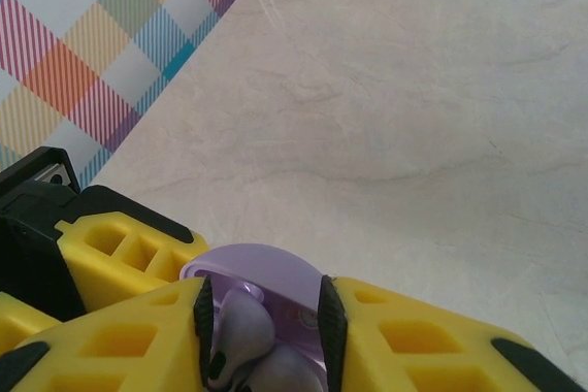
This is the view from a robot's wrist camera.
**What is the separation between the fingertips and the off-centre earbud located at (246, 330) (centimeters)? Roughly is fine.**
1

